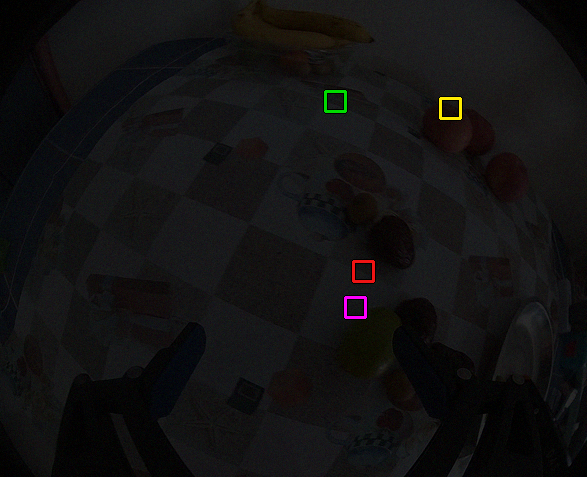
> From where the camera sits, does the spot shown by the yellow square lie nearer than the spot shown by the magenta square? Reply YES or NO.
NO.
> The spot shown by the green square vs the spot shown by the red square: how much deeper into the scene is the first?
About 5.4 centimetres.
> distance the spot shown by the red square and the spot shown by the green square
About 20.5 centimetres.
